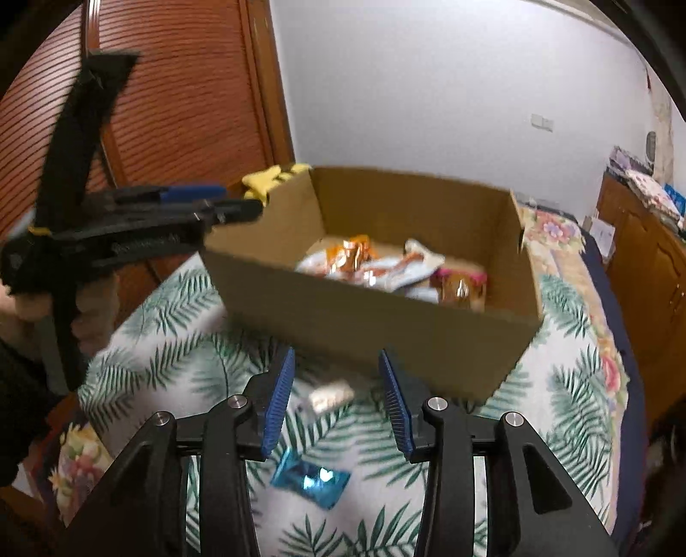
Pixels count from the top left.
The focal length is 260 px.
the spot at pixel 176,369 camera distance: 11 in
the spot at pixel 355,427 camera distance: 8 in
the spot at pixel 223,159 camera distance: 34 in
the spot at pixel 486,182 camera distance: 63 in
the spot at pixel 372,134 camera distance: 69 in
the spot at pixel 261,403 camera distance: 3 in
